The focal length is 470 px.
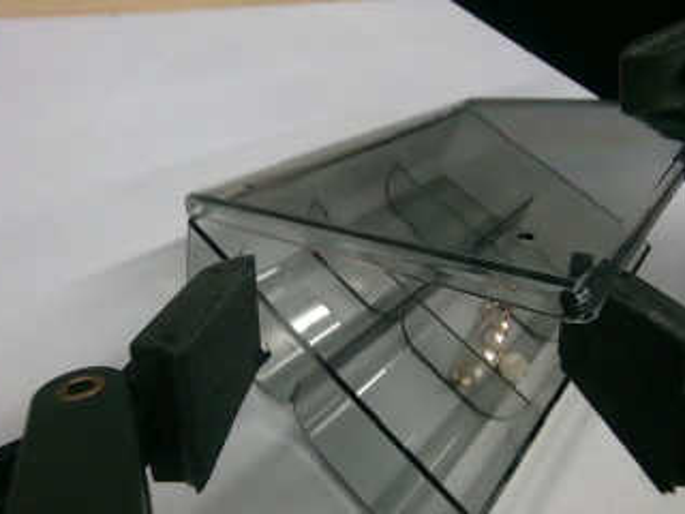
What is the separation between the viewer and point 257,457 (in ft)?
0.51

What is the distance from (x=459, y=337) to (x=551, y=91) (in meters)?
0.35

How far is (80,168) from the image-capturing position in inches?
8.56

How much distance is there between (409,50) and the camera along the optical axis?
0.41m

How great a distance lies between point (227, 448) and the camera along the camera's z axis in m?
0.15

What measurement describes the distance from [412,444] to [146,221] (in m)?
0.14

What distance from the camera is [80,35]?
286 mm

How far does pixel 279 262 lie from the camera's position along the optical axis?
0.21m

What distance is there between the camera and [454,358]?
0.20 metres

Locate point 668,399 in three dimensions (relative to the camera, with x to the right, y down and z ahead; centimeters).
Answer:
(5.0, 2.2, 6.7)

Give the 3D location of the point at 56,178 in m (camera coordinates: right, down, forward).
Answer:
(-0.124, -0.034, 0.209)

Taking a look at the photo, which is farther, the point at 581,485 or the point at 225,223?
the point at 581,485

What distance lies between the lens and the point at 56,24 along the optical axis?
0.29m

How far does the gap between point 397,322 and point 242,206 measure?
8.9 cm

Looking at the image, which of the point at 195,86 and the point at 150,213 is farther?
the point at 195,86

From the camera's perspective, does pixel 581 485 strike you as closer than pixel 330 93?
Yes

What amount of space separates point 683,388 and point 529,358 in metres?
0.16

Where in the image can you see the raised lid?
[431,204]
